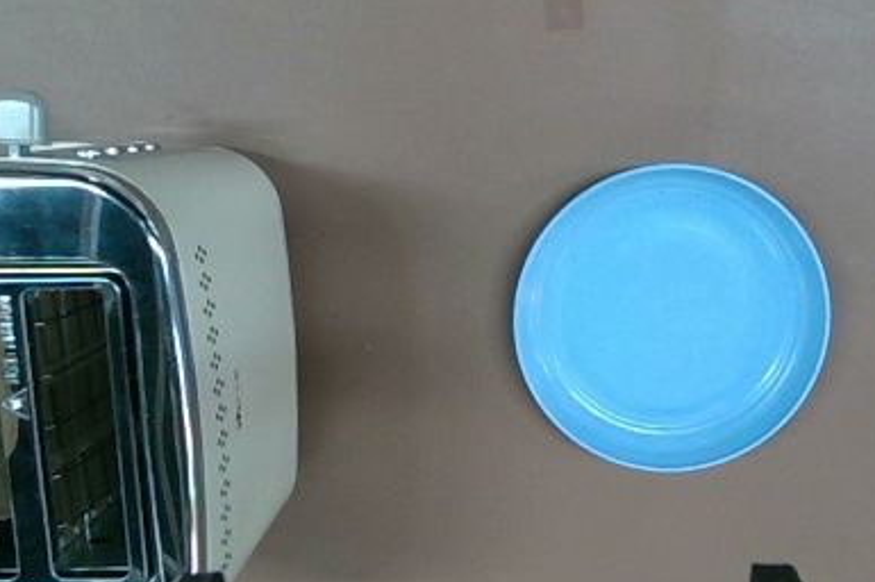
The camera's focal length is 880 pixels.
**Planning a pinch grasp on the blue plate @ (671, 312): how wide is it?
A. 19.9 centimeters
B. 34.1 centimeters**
A. 19.9 centimeters

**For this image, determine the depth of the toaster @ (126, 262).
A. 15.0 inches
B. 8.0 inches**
A. 15.0 inches

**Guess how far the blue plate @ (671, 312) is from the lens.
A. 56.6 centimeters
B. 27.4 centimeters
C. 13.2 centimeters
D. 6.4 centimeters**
A. 56.6 centimeters

